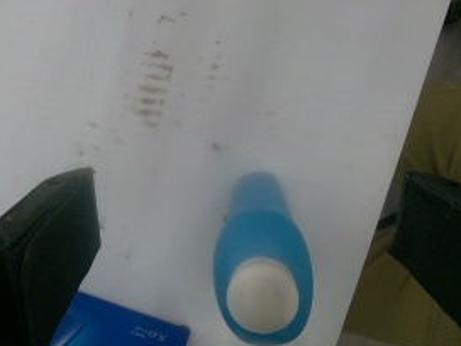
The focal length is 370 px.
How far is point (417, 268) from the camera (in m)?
0.088
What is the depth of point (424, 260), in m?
0.085
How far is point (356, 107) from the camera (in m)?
0.333
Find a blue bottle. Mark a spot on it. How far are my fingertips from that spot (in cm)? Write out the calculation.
Where the fingertips would meet: at (240, 185), depth ≈ 11.4 cm
Blue bottle: at (261, 258), depth ≈ 17.2 cm
Forward = object depth - fingertip depth = 17.2 - 11.4 = 5.8 cm
Right of the fingertips ≈ 1.5 cm
Down from the fingertips ≈ 3.8 cm
Straight-line distance = √(forward² + right² + down²) = √(5.8² + 1.5² + 3.8²) = 7.1 cm
